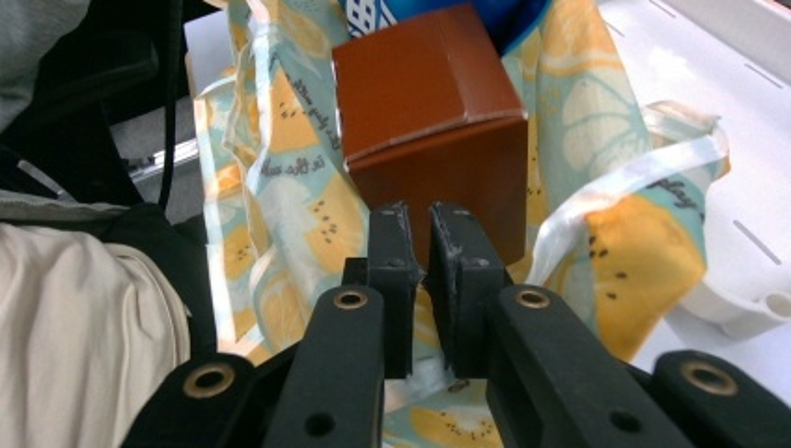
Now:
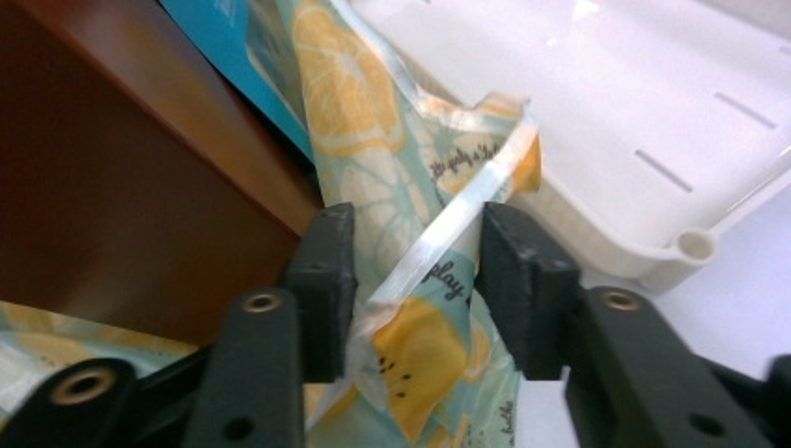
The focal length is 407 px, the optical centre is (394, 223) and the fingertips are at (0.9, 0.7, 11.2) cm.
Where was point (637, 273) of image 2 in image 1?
[722, 318]
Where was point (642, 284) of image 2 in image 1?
[723, 329]
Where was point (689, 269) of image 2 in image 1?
[772, 323]
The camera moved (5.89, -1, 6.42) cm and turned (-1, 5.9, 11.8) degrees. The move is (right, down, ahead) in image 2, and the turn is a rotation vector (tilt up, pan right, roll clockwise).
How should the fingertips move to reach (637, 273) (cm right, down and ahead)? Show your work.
In image 1: (722, 318)
Lens distortion: small, but the shift is too small to rely on once the turn is undone
Depth ≈ 18.7 cm
Right of the camera = (x - centre x) * depth / focal length = (637 - 394) * 18.7 / 407 = 11.2 cm
Down from the camera = (y - centre y) * depth / focal length = (273 - 223) * 18.7 / 407 = 2.3 cm
From the fingertips = (right, down, depth) - fingertips = (11.2, 2.3, 18.7) - (0.9, 0.7, 11.2) = (10.3, 1.6, 7.5) cm
Would the fingertips close on that exact spot? no
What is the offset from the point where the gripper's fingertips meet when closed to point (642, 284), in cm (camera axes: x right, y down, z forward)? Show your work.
In image 1: (723, 329)
Lens distortion: small
Corrected for the turn = (723, 329) rotated by (1, -5.9, -11.8) degrees = (671, 254)
Disparity in y = 254 - 284 = -30 px
Pixels from centre = 254 - 223 = 31 px
Depth = (focal length * move down - pixels from centre * move ahead) / disparity = (407 * (-1) - 31 * 6.42) / (-30) = (-407 - 199.02) / (-30) = -606.02 / (-30) = 20.2 cm
Right of the camera = (x - centre x) * depth / focal length = (642 - 394) * 20.2 / 407 = 12.3 cm
Down from the camera = (y - centre y) * depth / focal length = (284 - 223) * 20.2 / 407 = 3.0 cm
From the fingertips = (right, down, depth) - fingertips = (12.3, 3.0, 20.2) - (0.9, 0.7, 11.2) = (11.4, 2.3, 9.0) cm
Would the fingertips close on that exact spot? no
